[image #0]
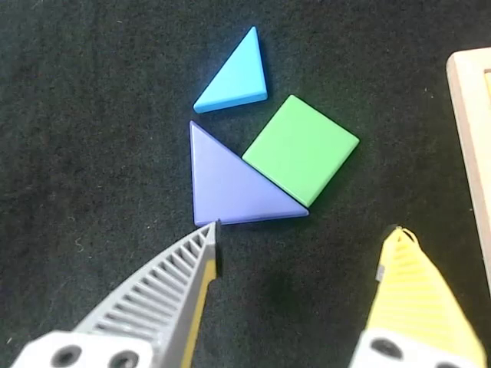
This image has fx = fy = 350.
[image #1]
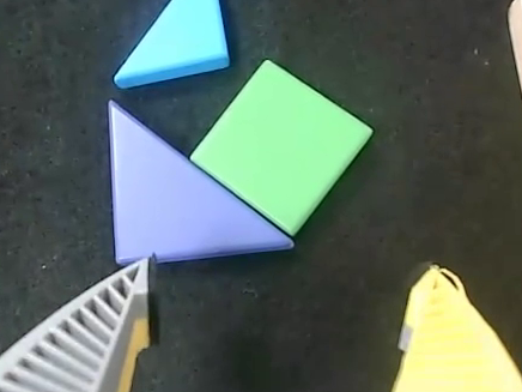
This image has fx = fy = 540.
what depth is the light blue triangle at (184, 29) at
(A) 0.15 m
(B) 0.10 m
A

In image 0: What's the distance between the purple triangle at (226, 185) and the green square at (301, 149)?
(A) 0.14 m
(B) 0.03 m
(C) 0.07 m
B

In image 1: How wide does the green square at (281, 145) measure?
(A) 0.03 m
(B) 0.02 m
A

